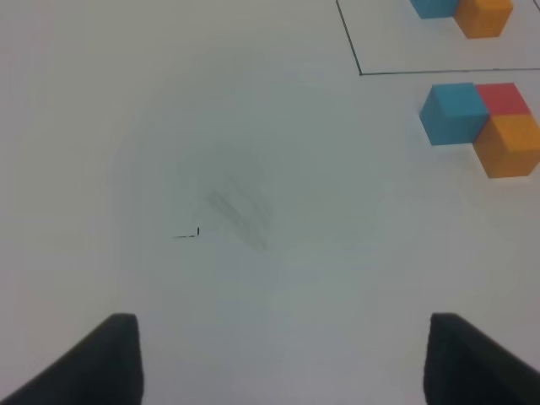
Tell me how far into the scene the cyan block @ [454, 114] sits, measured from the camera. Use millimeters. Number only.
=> 435
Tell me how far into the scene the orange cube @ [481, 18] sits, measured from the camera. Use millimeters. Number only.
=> 534
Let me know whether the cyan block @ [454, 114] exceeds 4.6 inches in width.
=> no
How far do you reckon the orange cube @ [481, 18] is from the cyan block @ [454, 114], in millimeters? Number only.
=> 164
